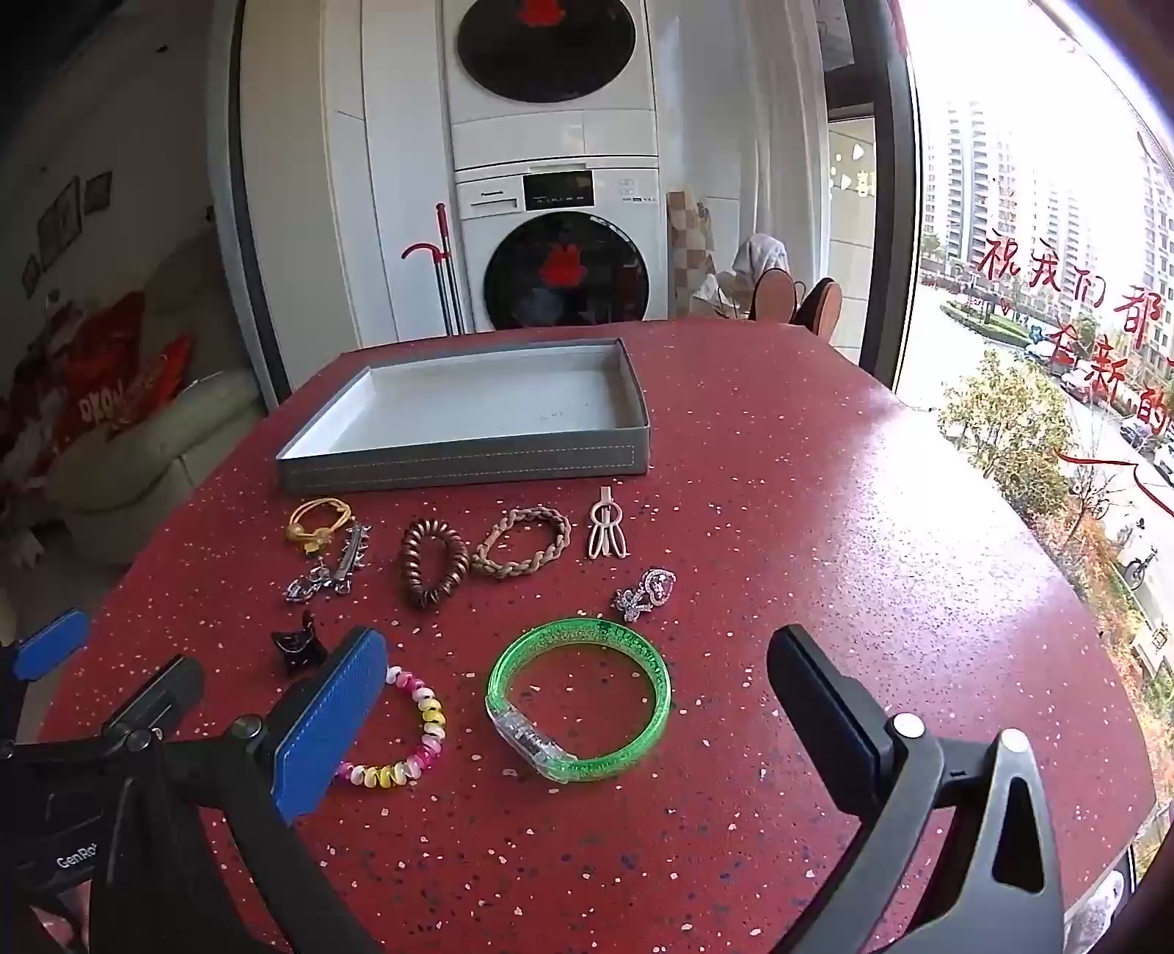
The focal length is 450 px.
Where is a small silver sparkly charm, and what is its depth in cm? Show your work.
Position in the image: (646, 593)
Endpoints: (618, 612), (673, 574)
Size in pixels = sqrt((673 - 618)**2 + (612 - 574)**2) = 67 px
True size ~ 3.3 cm
Distance = focal length * true size / size in pixels = 450 * 3.3 / 67 = 22.2 cm
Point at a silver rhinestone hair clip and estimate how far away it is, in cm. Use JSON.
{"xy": [345, 566], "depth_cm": 24.2}
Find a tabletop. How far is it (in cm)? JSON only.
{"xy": [808, 478], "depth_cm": 29.7}
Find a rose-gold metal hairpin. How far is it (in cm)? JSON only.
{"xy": [606, 522], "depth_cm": 27.0}
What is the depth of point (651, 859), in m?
0.121
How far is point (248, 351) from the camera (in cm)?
103.6
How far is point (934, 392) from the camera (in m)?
1.473
